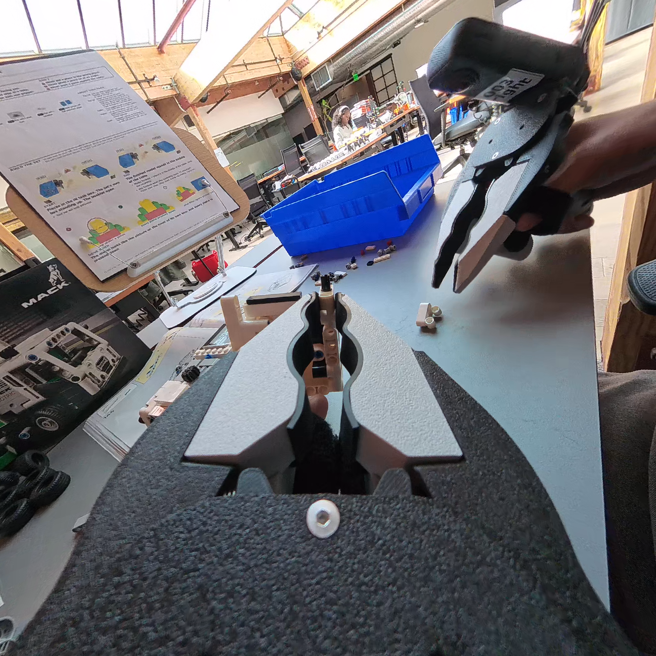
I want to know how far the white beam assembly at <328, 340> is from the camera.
Approximately 14cm.
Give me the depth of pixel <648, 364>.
Approximately 72cm.
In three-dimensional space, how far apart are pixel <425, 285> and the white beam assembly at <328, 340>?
Approximately 21cm.
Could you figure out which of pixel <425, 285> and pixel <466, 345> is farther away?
Pixel <425, 285>.
